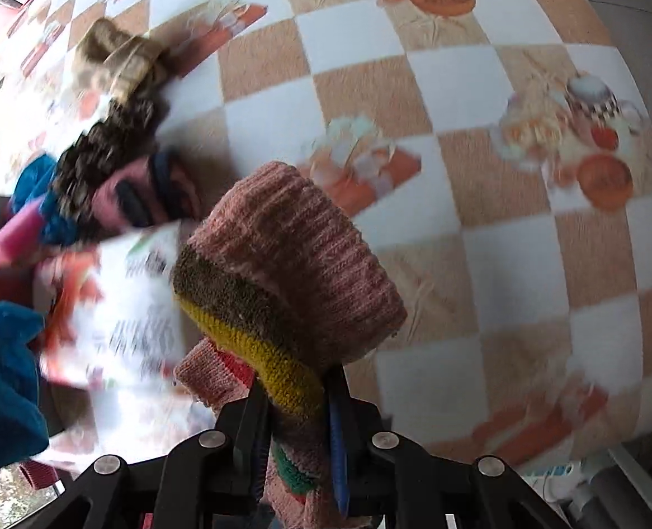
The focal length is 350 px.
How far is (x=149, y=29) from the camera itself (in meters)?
0.24

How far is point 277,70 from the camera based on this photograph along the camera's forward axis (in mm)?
214

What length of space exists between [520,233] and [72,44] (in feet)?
1.57

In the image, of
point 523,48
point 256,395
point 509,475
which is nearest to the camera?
point 509,475

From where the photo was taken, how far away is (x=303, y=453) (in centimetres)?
9.3

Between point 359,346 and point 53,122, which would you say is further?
point 53,122

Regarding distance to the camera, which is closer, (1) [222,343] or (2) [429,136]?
(1) [222,343]

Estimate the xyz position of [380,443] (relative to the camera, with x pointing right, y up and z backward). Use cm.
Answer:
(1.4, -4.3, -7.5)

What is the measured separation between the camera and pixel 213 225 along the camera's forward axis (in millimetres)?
108

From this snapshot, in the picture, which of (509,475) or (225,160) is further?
(225,160)

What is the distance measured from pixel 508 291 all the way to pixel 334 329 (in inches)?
5.22

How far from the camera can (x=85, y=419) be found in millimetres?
246

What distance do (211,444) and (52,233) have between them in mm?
240

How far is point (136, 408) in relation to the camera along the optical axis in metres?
0.23

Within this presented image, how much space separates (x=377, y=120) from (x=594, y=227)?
0.16 meters

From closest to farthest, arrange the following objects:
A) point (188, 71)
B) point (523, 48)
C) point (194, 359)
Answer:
1. point (194, 359)
2. point (523, 48)
3. point (188, 71)

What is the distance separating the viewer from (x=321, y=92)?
208mm

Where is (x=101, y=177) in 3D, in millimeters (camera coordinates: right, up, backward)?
(-139, 57, -179)

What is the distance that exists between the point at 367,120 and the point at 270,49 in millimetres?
94

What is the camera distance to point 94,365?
0.17m

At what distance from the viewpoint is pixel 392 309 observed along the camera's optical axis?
0.378ft

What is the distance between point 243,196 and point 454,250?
134 millimetres

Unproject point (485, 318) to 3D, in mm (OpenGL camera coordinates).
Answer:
(96, -31, -190)
